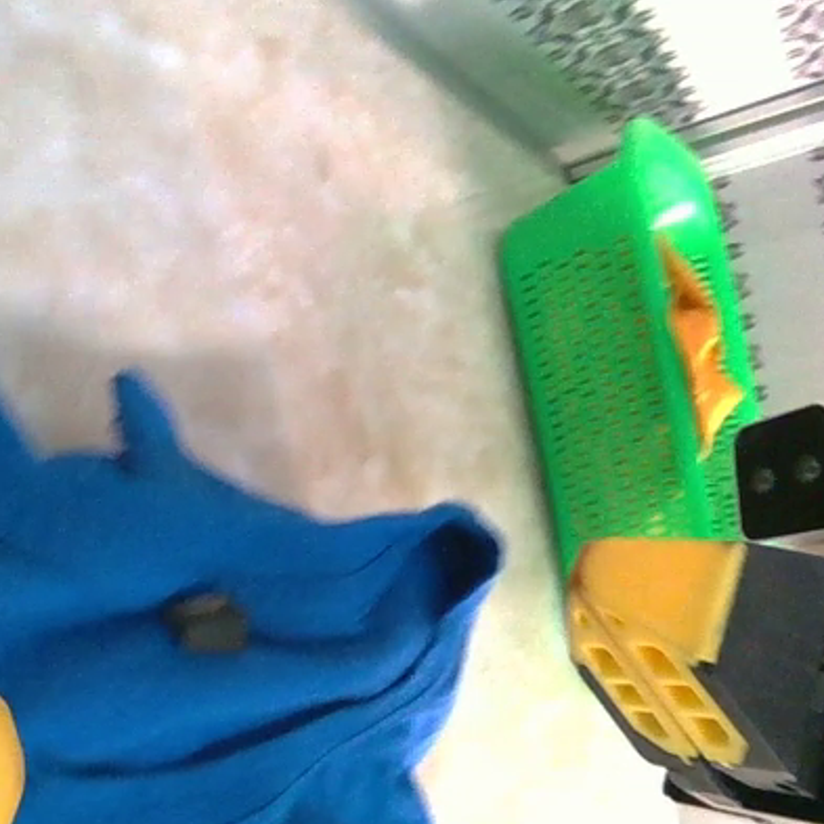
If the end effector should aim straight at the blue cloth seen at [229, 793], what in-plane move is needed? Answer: left: 45 mm, down: 82 mm
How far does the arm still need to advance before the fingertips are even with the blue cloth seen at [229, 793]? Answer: 64 mm
